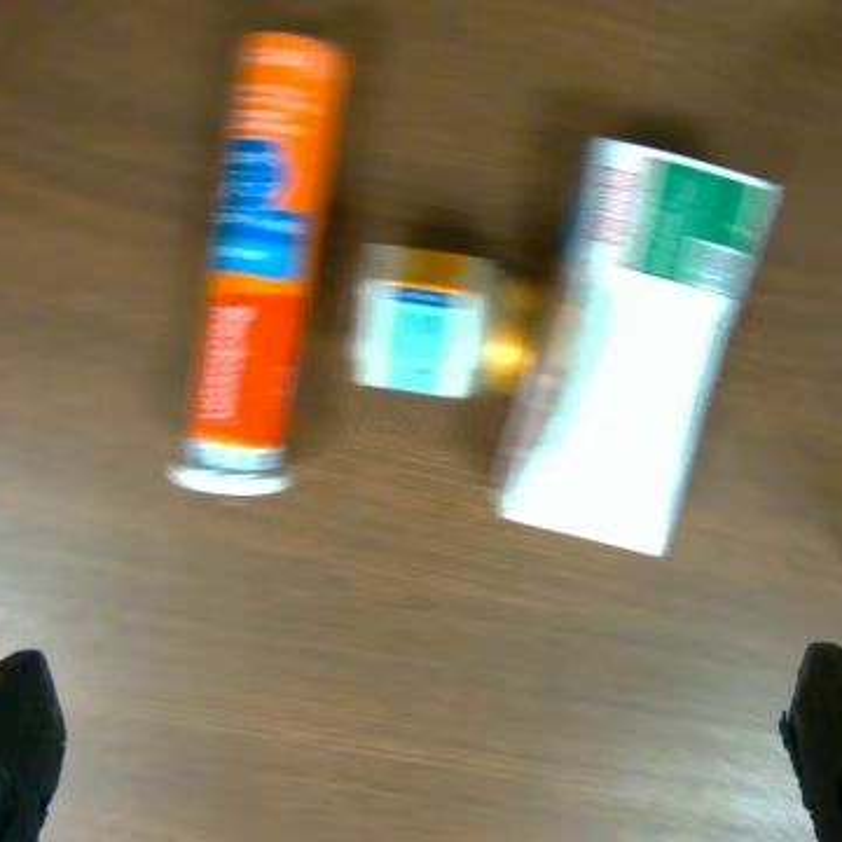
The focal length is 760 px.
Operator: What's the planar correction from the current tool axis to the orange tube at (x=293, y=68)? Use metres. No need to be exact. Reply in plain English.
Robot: To center the orange tube at (x=293, y=68) on the tool axis, the gripper moves 0.04 metres left and 0.07 metres up.
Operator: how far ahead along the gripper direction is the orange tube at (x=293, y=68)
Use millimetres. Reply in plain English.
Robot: In the gripper's forward direction, the gap from the tips to the orange tube at (x=293, y=68) measures 172 millimetres.
